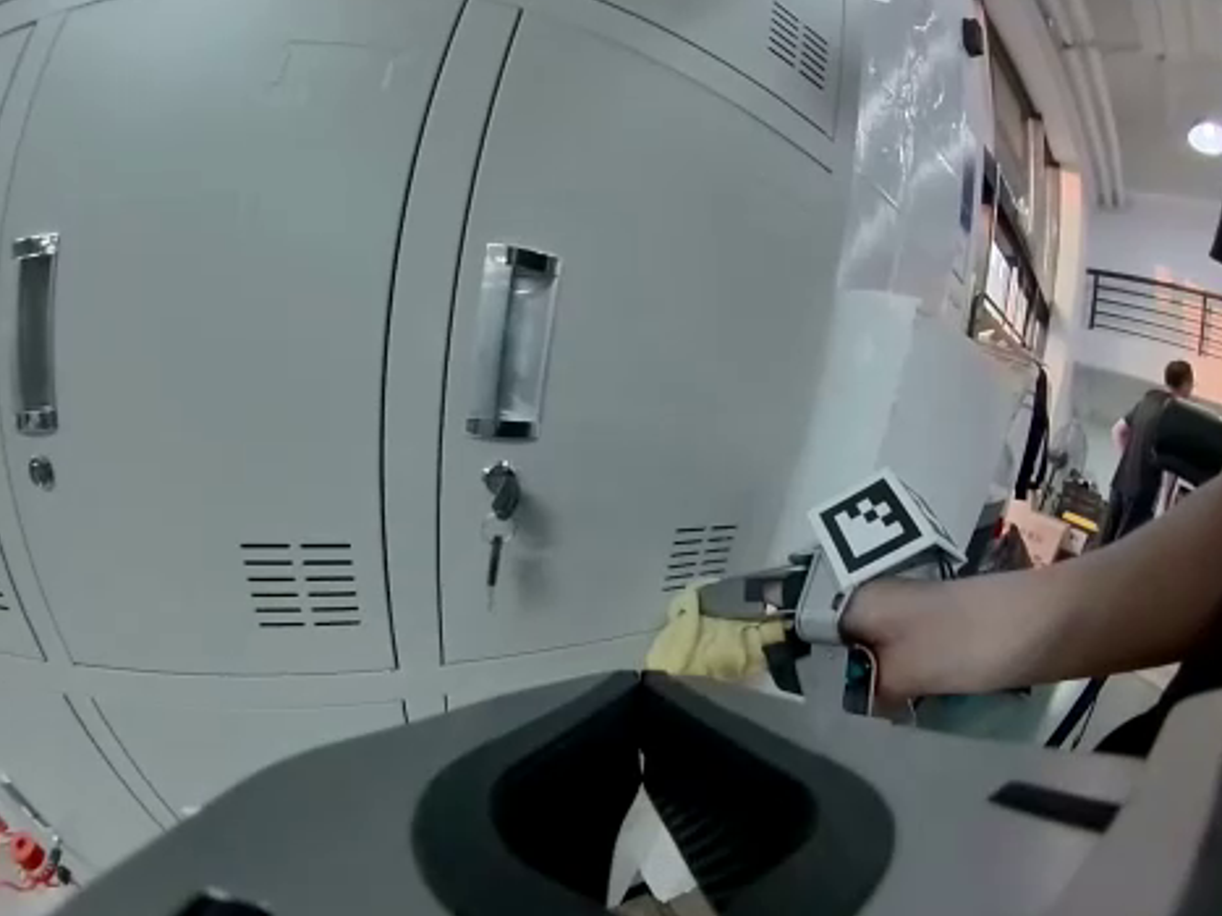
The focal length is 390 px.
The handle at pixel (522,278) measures 3.9 cm across.
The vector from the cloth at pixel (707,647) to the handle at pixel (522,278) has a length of 29.5 cm.
